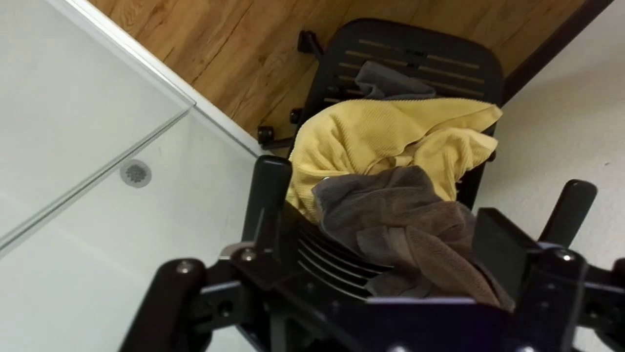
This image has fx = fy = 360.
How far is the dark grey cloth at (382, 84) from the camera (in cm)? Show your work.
Real size ≈ 14.4 cm
Endpoints: (357, 74), (419, 99)
Size in the image = sqrt((419 - 357)^2 + (99 - 74)^2) = 67 px
Distance from the camera = focal length * real size / size in the image = 360 * 14.4 / 67 = 77.4 cm
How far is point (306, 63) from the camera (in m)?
1.25
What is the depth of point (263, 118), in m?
1.32
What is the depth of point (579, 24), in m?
1.18
